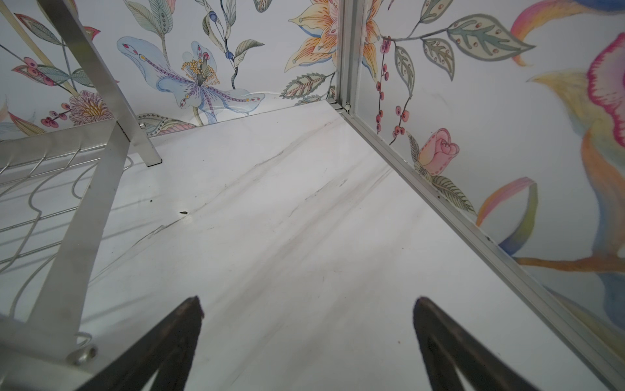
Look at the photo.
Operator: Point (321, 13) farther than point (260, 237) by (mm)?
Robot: 178 mm
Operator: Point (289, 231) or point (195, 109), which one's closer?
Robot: point (289, 231)
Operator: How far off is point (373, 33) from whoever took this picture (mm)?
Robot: 377 mm
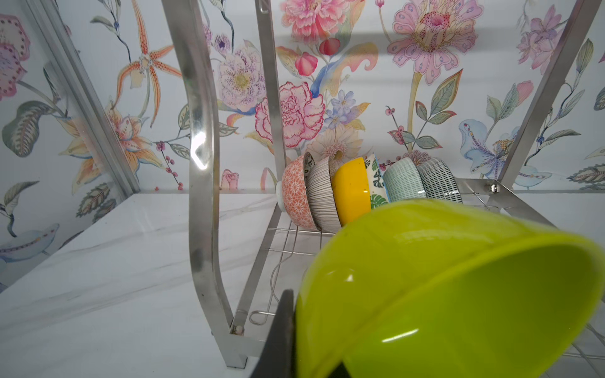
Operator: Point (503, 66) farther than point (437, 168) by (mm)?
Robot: 121 mm
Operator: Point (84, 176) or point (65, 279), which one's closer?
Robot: point (65, 279)
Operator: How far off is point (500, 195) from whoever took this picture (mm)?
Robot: 349 mm
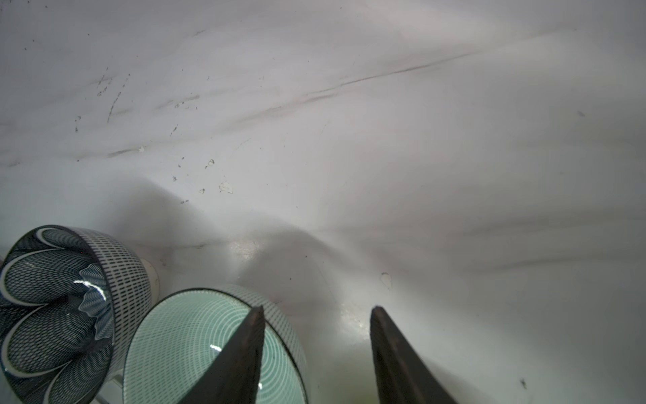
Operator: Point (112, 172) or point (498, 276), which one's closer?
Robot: point (498, 276)
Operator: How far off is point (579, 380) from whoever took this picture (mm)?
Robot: 127 mm
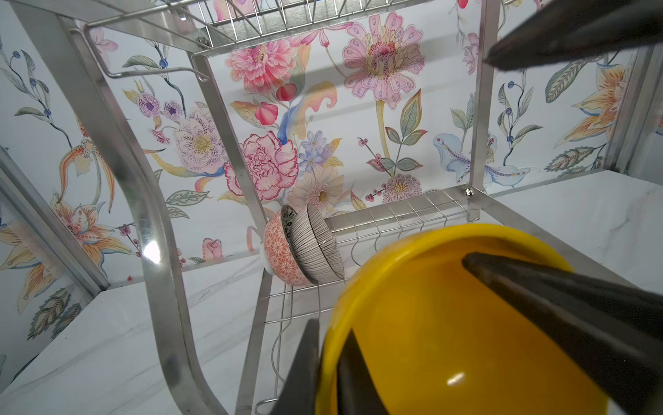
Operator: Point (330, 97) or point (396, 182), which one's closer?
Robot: point (330, 97)
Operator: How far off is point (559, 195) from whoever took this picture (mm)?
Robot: 438 mm
